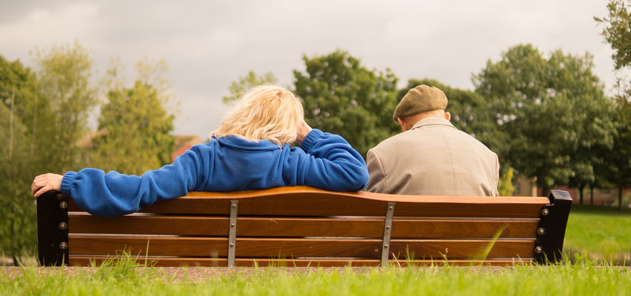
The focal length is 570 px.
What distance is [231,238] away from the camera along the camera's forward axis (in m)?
3.29

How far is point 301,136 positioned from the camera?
370 cm

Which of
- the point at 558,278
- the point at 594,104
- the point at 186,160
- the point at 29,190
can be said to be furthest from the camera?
the point at 594,104

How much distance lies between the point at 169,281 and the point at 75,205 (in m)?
0.88

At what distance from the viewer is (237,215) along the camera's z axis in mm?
3260

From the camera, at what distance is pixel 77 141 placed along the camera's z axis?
93.3ft

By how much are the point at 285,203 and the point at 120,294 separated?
3.51ft

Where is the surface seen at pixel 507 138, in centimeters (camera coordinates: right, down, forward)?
(1279, -61, 3812)

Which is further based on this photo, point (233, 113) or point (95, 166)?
point (95, 166)

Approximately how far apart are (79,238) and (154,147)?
32.5 metres

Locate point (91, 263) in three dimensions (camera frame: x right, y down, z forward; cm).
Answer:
(-131, 68, 335)

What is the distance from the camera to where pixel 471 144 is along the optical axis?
4.17m

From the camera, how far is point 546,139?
38.4 m

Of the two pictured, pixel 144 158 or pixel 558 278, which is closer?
pixel 558 278

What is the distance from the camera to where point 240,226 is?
10.7ft

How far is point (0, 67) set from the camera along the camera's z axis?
4425 cm

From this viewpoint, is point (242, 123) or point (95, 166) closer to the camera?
point (242, 123)

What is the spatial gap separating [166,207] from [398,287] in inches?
57.1

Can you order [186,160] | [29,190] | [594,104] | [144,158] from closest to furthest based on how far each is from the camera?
1. [186,160]
2. [29,190]
3. [144,158]
4. [594,104]

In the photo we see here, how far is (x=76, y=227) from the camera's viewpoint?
3328 millimetres

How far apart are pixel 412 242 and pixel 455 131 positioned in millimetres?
1249

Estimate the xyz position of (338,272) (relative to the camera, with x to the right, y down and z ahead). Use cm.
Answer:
(13, 67, 310)

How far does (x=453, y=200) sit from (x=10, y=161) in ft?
91.4
